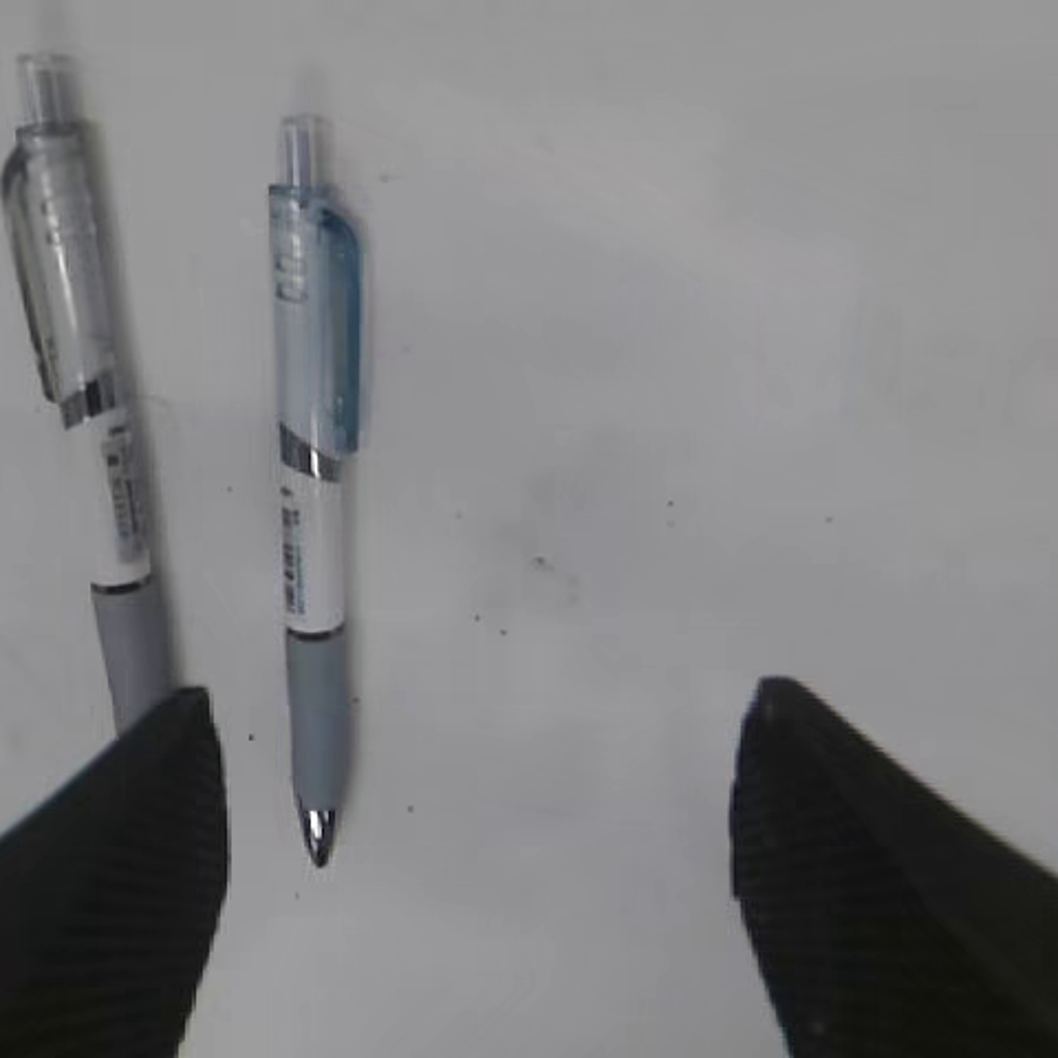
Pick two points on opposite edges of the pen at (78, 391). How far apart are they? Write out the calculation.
Real span ≈ 1.4 cm
Opposite edges: (47, 397), (123, 384)
Apparent span = √((123 - 47)² + (397 - 384)²) = 77 px
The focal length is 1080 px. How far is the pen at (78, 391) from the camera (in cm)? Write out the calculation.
Depth = focal length × real span / apparent span = 1080 × 1.4 / 77 = 19.6 cm
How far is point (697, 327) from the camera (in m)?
0.203
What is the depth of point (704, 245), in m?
0.198
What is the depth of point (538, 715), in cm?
22.9
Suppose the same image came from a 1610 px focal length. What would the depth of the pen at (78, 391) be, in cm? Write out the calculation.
Depth = focal length × real span / apparent span = 1610 × 1.4 / 77 = 29.3 cm
